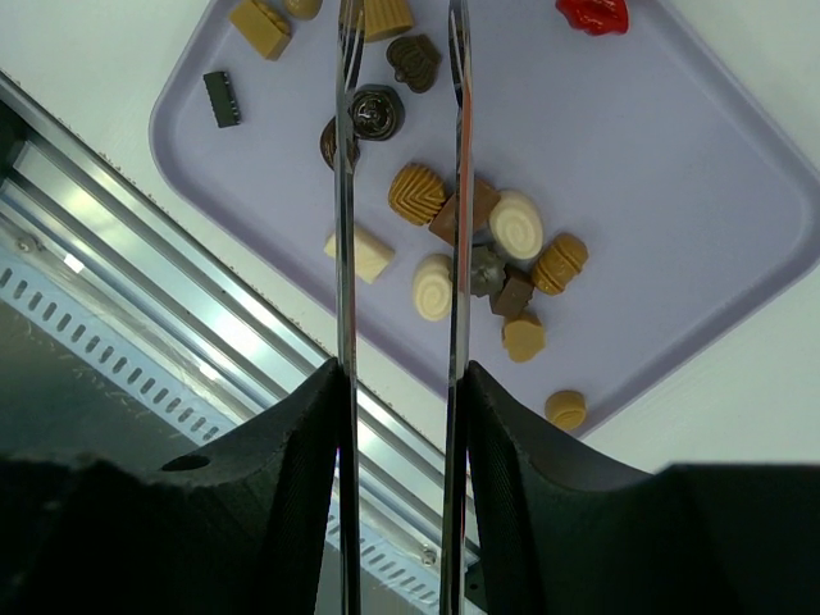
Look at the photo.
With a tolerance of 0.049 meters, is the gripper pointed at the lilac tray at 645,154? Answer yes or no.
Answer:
no
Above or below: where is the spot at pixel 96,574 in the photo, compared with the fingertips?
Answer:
below
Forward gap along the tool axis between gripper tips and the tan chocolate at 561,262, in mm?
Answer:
about 104 millimeters
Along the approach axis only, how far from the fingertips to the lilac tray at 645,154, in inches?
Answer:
about 5.4 inches
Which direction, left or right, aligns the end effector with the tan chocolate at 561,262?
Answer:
right
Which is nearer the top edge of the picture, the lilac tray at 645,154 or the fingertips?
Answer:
the lilac tray at 645,154
